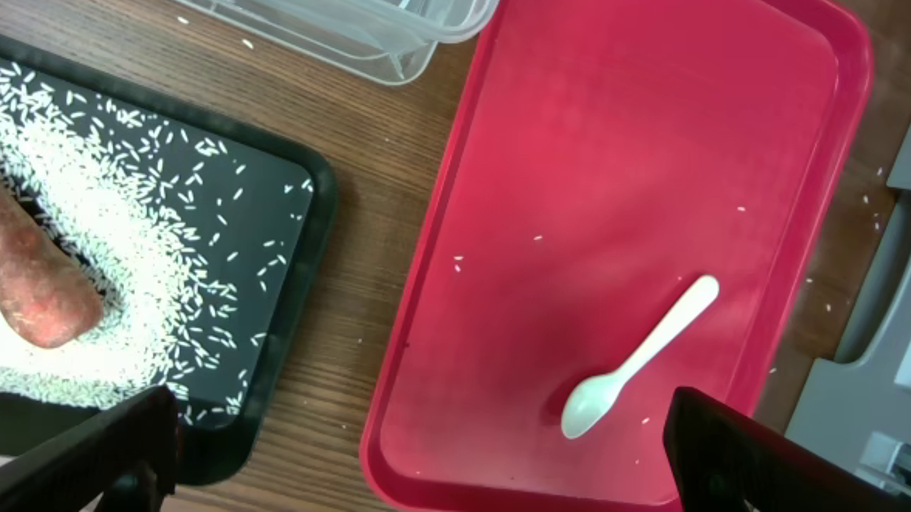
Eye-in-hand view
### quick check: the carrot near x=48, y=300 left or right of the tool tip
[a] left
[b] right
a

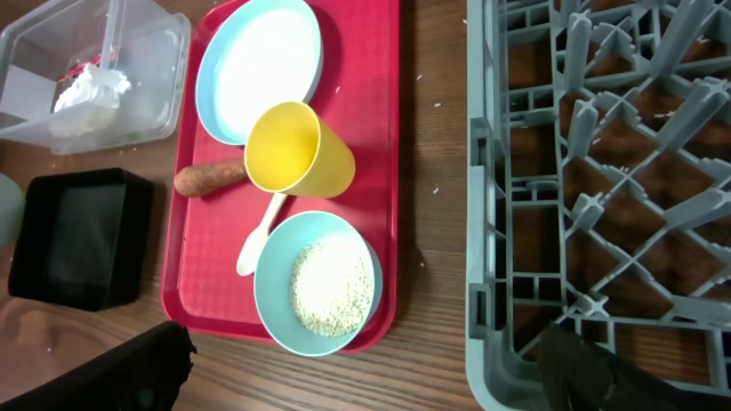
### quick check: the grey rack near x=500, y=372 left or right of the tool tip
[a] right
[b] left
a

